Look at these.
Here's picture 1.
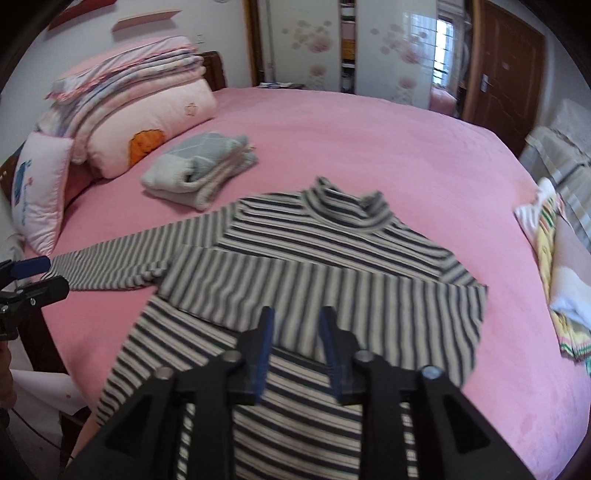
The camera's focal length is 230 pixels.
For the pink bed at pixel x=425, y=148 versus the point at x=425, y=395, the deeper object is the pink bed at pixel x=425, y=148.
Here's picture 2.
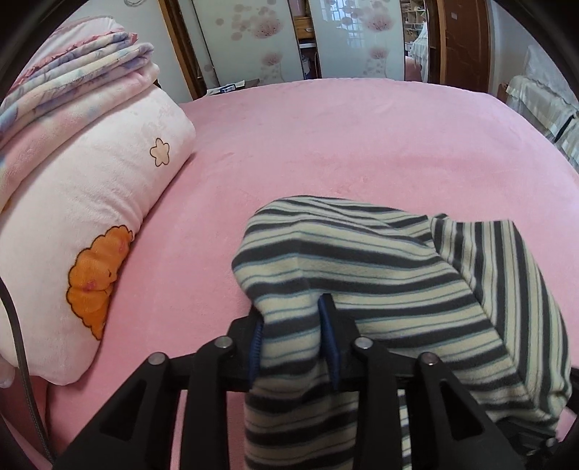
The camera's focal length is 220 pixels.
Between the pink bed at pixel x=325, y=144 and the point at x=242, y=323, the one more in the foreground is the point at x=242, y=323.
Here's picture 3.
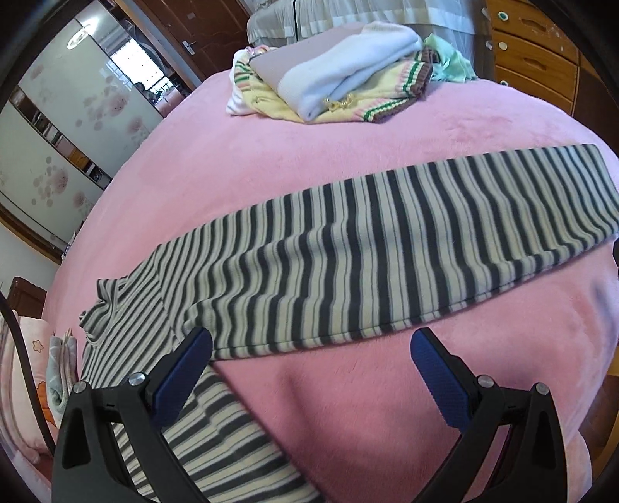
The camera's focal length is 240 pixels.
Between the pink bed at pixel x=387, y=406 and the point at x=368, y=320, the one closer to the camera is the pink bed at pixel x=387, y=406.
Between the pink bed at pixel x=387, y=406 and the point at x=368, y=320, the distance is 2.2 inches.
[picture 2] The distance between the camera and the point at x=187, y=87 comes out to 53.6 inches.
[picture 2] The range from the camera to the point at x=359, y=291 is 4.6 inches.
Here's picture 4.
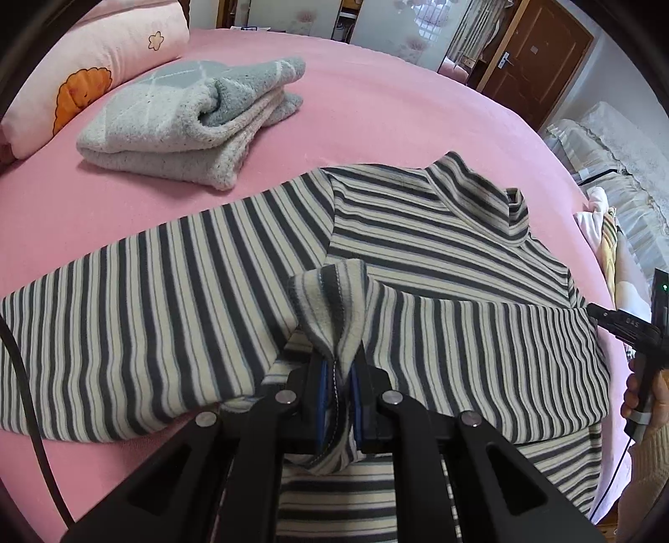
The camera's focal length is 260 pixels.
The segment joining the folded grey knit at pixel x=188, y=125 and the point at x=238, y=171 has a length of 3.1 inches.
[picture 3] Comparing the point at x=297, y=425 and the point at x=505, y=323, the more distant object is the point at x=297, y=425.
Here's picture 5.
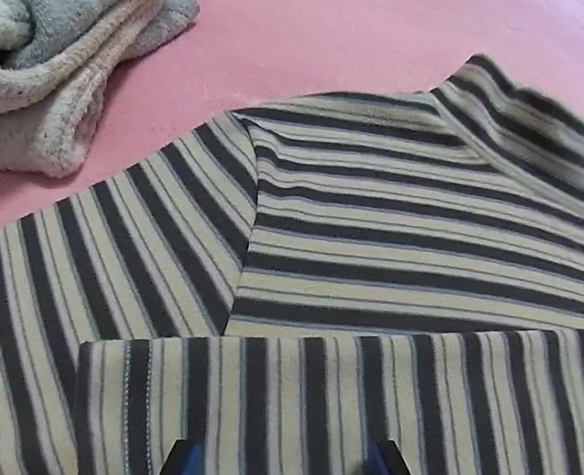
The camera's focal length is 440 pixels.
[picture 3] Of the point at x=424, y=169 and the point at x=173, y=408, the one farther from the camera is the point at x=424, y=169.
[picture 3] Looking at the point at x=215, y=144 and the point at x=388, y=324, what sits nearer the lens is the point at x=388, y=324.
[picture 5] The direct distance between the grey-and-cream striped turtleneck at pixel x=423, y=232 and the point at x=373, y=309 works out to 1.8 inches.
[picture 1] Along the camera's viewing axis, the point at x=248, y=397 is 2.5 inches out.
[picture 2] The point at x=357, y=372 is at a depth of 2.5 inches.
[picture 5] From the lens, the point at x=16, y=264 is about 6.0 inches away.
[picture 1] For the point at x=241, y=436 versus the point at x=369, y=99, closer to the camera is the point at x=241, y=436.
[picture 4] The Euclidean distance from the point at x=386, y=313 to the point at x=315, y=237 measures 2.9 inches.
